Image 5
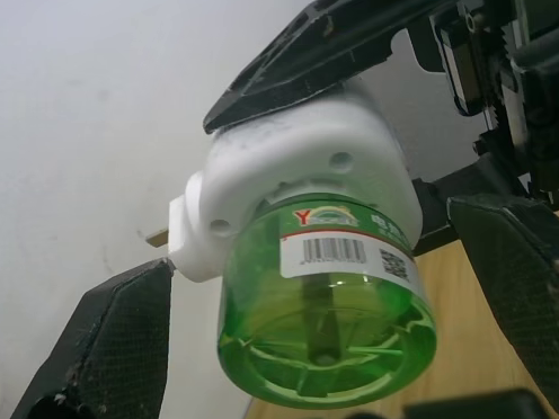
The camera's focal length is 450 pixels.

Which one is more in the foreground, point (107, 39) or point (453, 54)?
Point (453, 54).

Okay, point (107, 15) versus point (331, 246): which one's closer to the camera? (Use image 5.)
Point (331, 246).

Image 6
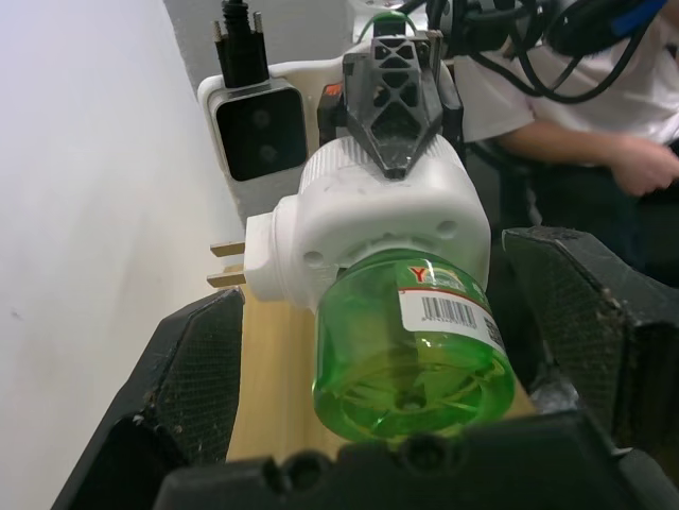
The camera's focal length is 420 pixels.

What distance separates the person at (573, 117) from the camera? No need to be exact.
835 millimeters.

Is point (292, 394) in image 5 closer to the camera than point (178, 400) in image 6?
No.

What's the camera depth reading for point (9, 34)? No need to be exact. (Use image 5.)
243 millimeters.

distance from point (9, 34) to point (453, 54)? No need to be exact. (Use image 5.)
235 millimeters.

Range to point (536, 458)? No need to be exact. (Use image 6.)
53 millimeters.

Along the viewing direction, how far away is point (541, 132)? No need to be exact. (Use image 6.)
828 millimeters.

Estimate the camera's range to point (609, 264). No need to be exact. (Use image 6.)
74 millimeters.

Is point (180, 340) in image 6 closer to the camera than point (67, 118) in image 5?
Yes.

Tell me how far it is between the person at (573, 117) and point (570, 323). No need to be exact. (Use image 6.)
918 millimeters.

